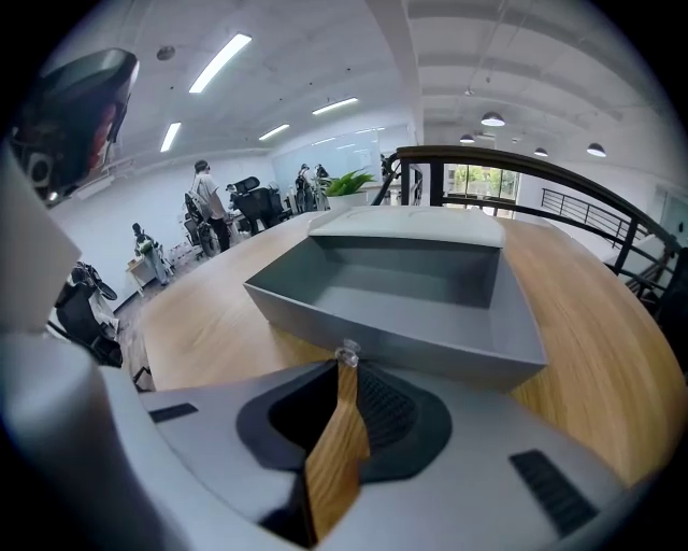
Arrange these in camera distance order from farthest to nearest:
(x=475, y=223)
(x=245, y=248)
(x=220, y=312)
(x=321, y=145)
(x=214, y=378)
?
(x=321, y=145) → (x=245, y=248) → (x=220, y=312) → (x=475, y=223) → (x=214, y=378)

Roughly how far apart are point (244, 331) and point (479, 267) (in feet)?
0.994

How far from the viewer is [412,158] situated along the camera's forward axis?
59.9 centimetres

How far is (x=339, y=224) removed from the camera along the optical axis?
235 mm

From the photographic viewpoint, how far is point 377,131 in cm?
341.0

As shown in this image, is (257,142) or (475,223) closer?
(475,223)

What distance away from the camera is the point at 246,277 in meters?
0.299

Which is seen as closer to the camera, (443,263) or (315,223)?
(443,263)

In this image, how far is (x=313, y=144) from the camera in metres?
3.996

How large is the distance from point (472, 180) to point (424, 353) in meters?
6.190

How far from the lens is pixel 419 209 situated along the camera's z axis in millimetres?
249

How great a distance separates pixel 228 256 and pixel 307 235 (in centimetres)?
37.0

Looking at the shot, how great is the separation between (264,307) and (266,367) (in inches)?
2.34

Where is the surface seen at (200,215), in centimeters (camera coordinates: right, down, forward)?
(-182.5, -81.9, 156.4)

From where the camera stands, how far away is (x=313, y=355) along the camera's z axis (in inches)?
5.69

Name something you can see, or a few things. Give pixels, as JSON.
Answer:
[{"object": "knob", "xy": [346, 351]}]

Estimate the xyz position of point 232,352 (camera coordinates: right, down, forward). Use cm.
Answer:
(-12.6, 8.1, 15.2)

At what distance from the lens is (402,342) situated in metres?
0.103
